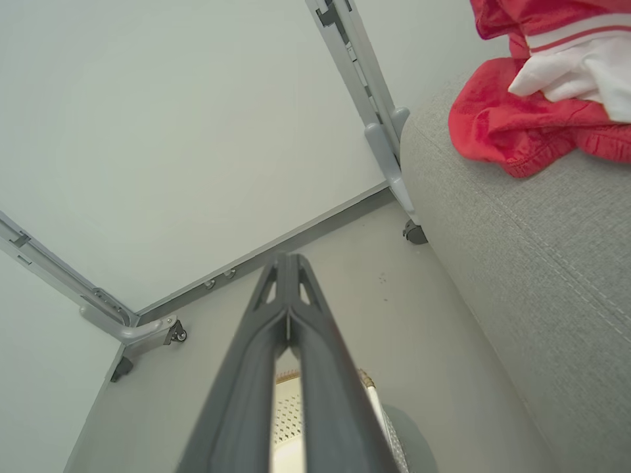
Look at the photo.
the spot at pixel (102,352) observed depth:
863 millimeters
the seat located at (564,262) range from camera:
233 millimeters
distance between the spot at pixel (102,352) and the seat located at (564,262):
1056 millimeters
